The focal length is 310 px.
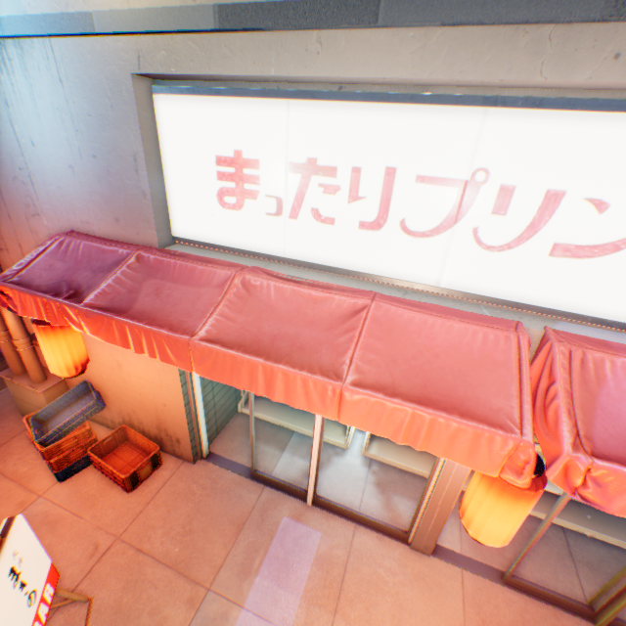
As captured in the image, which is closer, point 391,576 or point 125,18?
point 125,18

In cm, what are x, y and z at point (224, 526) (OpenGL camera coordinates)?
(-128, -309, -452)

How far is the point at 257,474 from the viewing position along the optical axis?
5180mm

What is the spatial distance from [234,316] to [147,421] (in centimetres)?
372

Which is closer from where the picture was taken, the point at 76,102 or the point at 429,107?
the point at 429,107

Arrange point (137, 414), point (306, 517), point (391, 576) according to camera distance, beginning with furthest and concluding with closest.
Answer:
point (137, 414), point (306, 517), point (391, 576)

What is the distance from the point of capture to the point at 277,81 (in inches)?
103

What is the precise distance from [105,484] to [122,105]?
5.28 m

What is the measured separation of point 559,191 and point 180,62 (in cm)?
318

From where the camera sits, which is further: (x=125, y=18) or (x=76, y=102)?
(x=76, y=102)

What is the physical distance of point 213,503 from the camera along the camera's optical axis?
4.80 meters

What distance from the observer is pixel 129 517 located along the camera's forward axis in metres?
4.54

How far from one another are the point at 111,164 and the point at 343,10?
2690mm

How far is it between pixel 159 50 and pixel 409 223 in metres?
2.58

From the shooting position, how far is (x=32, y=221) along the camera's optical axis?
4.16 m

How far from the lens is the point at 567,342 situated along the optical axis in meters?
2.36

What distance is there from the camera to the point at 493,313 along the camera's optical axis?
9.00 ft

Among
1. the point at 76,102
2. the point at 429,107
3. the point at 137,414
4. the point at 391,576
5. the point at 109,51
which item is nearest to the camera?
the point at 429,107

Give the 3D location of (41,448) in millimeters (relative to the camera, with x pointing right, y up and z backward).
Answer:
(-3953, -1973, -4559)

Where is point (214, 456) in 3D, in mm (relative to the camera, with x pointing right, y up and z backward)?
(-1727, -2518, -5500)

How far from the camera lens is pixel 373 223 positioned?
9.37ft

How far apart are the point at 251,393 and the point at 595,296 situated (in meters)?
3.85

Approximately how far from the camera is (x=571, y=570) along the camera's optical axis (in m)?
4.35
